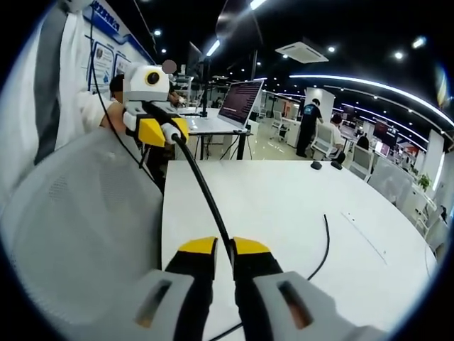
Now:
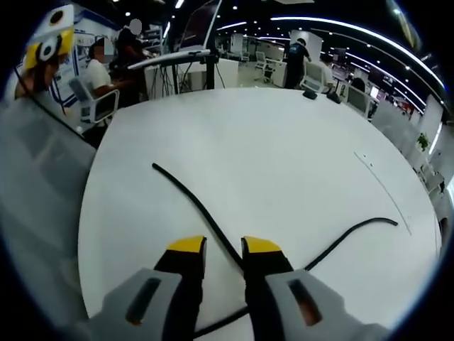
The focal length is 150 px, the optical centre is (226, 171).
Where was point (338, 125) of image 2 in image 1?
[334, 192]
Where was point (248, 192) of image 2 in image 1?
[273, 235]
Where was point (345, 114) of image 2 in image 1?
[344, 179]
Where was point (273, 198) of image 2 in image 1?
[286, 239]
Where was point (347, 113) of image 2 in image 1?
[346, 178]
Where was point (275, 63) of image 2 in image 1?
[290, 122]
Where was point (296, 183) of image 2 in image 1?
[298, 232]
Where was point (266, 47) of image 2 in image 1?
[282, 103]
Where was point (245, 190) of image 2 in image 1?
[271, 234]
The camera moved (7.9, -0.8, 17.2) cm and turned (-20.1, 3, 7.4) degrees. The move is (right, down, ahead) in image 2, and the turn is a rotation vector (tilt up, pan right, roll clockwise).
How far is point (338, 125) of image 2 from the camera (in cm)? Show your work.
Match in image 1: (334, 192)
Lens distortion: too large to triangulate
Depth ≈ 38.8 cm
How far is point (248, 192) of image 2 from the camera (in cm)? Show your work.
Match in image 1: (273, 235)
Lens distortion: too large to triangulate
Depth ≈ 19.3 cm
